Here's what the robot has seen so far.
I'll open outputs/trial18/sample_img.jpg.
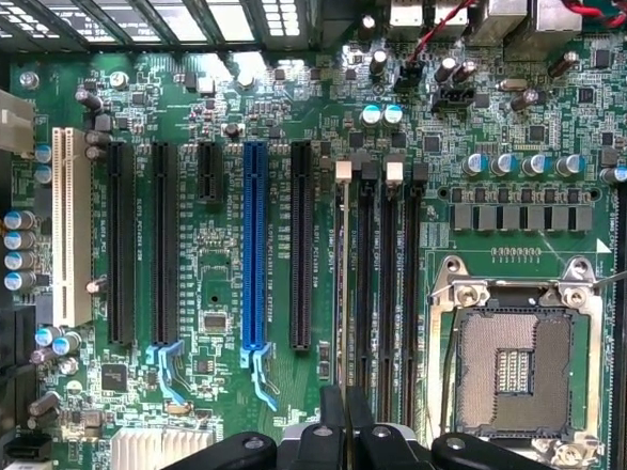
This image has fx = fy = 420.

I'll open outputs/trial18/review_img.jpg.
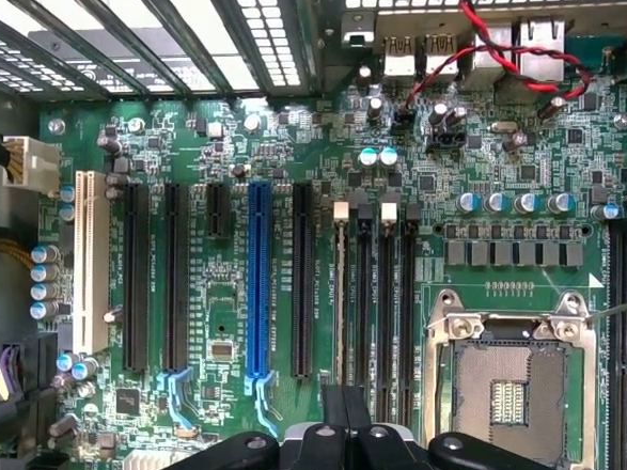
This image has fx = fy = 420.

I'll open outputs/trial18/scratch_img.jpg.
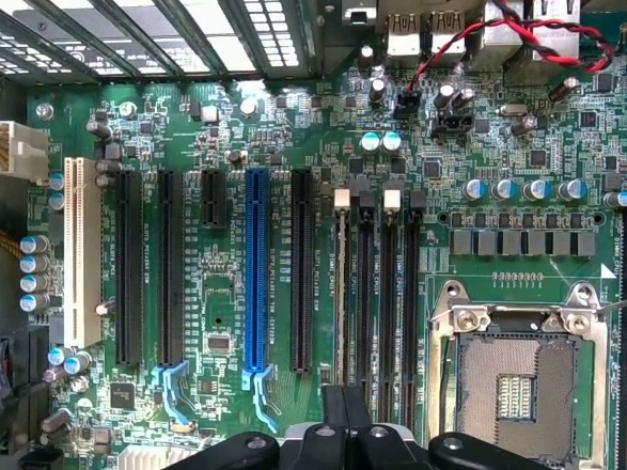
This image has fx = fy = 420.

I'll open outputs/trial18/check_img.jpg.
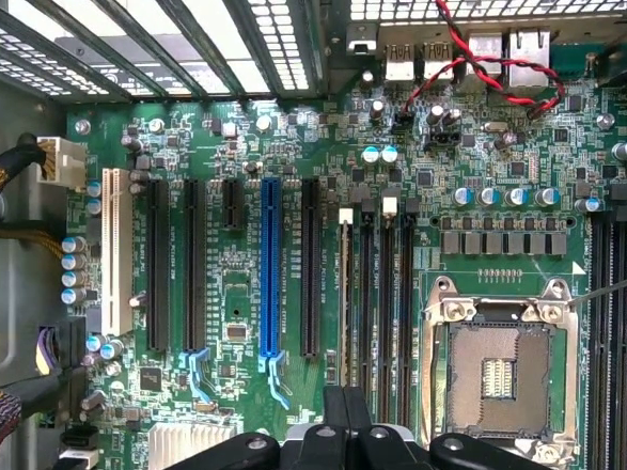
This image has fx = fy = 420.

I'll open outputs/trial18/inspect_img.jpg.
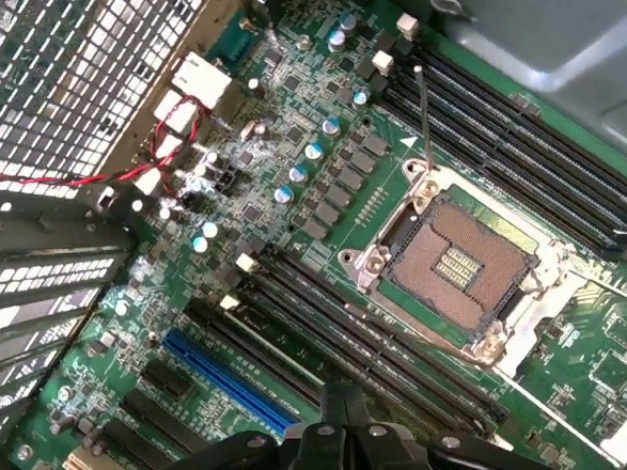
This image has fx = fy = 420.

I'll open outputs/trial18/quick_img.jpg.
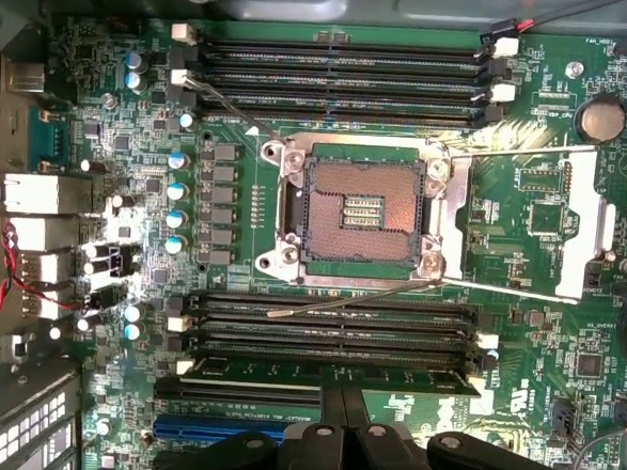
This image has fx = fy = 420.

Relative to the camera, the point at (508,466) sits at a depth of 8.9cm.
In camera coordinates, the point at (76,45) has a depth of 21.0cm.
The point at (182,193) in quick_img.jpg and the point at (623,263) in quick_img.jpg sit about 22.1cm from each other.
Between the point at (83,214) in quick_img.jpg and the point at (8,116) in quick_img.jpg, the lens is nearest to the point at (8,116) in quick_img.jpg.
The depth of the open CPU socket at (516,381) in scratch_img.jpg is 18.5cm.
